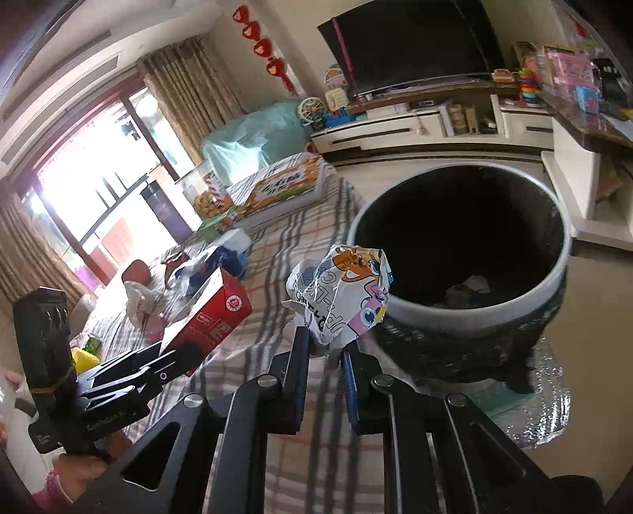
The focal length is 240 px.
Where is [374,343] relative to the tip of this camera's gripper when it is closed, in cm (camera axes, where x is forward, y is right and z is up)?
(2.4, 3.4, -1.1)

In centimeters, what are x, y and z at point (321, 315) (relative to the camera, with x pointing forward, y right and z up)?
(10.9, 0.0, -2.0)

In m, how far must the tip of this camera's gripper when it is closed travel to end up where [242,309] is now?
0.083

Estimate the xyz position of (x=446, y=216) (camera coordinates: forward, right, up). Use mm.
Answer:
(256, 148, 65)

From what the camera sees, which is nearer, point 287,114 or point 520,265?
point 520,265

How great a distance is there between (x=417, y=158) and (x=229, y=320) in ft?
5.401

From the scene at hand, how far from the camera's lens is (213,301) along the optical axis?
0.565 feet

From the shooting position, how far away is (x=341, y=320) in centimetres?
10.7

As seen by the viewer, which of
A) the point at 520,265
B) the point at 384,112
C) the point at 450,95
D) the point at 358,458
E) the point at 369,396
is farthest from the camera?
the point at 384,112

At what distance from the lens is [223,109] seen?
6.921 ft

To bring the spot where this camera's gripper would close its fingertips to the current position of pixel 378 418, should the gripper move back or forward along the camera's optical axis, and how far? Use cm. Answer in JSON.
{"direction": "back", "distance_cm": 6.5}

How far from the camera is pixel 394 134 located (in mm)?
1419

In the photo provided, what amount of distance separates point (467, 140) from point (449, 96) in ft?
0.980

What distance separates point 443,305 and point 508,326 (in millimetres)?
171

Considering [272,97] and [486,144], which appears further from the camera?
[272,97]

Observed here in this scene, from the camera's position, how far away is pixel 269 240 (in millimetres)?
320

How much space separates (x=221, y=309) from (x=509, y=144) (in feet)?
5.293

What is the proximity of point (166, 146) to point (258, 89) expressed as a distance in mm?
1174

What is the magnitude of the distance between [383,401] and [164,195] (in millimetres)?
677

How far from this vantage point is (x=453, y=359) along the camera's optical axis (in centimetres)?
12.5

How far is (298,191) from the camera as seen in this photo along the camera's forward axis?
0.356 meters

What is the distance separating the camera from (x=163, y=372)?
13.1 cm

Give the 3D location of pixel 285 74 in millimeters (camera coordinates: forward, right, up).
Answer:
(1671, -320, 1799)

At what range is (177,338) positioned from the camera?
166 millimetres

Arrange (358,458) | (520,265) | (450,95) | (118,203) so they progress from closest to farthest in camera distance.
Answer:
1. (358,458)
2. (520,265)
3. (450,95)
4. (118,203)

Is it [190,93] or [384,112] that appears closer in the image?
[384,112]

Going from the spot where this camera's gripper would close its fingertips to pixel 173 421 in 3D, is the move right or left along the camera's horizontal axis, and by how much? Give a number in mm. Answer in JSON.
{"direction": "left", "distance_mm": 45}
